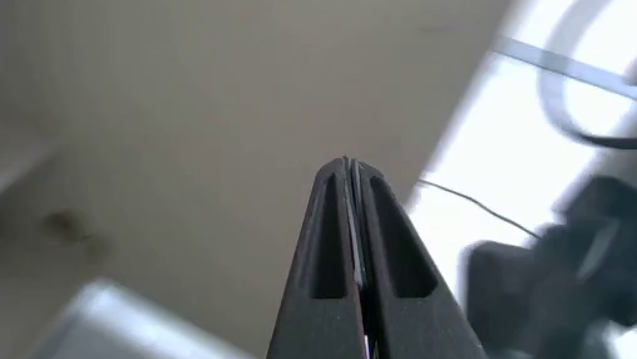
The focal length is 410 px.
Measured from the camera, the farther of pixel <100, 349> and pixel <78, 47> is pixel <100, 349>.
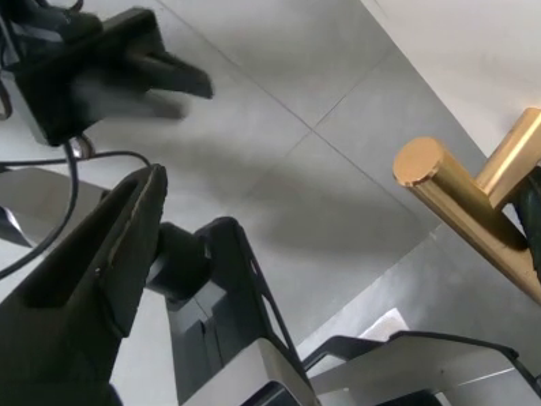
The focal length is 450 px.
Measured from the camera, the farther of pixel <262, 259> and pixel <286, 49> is pixel <262, 259>.
